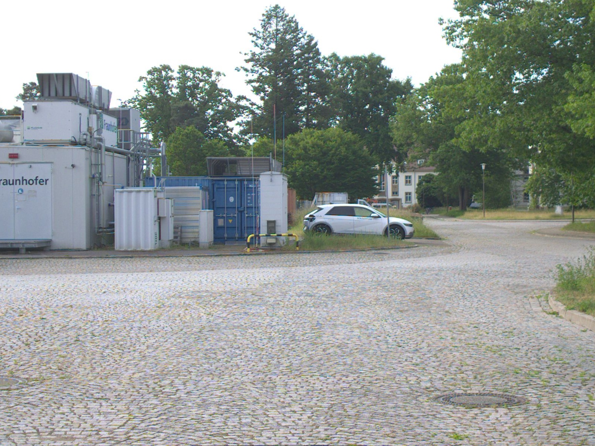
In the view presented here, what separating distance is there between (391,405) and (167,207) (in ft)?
109

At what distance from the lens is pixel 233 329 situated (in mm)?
16330

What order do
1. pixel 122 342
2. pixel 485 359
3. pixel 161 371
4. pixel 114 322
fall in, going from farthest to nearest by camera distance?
1. pixel 114 322
2. pixel 122 342
3. pixel 485 359
4. pixel 161 371

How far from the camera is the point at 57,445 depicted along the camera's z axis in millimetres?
8306

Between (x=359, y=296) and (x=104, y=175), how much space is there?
73.0 feet

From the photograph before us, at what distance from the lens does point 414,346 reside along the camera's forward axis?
46.9 feet

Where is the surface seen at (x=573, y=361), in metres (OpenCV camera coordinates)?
(2.84, 1.42, 13.17)

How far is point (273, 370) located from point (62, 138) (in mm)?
31763

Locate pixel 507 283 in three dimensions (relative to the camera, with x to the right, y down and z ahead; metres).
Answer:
(4.50, 1.29, 27.45)

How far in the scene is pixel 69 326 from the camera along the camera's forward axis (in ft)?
52.9

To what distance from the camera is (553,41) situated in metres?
64.7

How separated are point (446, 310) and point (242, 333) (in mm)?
5360

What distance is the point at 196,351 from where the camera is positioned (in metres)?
13.8

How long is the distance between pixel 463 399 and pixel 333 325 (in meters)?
6.33

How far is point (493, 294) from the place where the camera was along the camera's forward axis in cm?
2385

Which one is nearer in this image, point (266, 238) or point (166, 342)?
point (166, 342)

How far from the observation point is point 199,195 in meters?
46.1

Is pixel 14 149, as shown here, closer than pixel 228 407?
No

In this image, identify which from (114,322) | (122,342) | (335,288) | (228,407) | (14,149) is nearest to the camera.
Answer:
(228,407)

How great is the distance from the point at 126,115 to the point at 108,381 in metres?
41.7

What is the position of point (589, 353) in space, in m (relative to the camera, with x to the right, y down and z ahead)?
(3.18, 1.42, 13.94)

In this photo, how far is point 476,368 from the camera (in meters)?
12.5

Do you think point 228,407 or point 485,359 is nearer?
point 228,407
